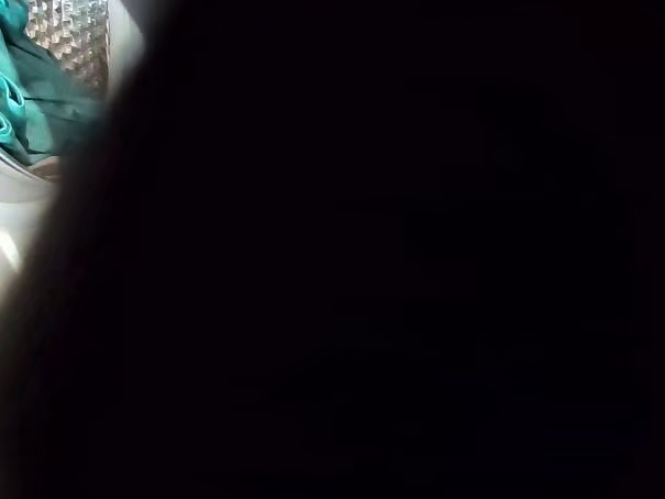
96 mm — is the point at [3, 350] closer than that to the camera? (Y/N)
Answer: N
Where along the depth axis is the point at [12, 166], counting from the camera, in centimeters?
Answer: Estimated at 30.2 cm.
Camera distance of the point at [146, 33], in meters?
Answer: That's 0.181 m.
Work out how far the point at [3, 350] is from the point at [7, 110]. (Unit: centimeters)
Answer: Estimated: 23.2 cm.
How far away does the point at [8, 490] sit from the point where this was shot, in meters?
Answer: Depth: 0.193 m.
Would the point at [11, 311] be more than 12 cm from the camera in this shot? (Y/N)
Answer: Y
